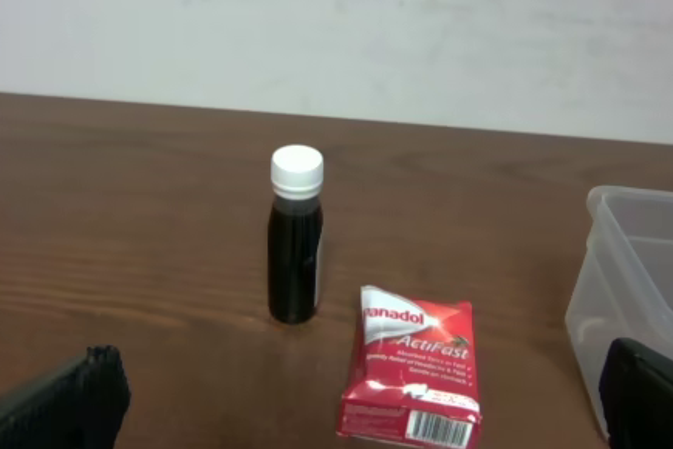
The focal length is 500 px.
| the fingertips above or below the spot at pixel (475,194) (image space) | below |
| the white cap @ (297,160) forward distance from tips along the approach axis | 18.9 cm |
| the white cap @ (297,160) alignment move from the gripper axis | 3.0 cm to the left, 3.6 cm down |
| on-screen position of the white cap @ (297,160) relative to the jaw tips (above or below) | above |
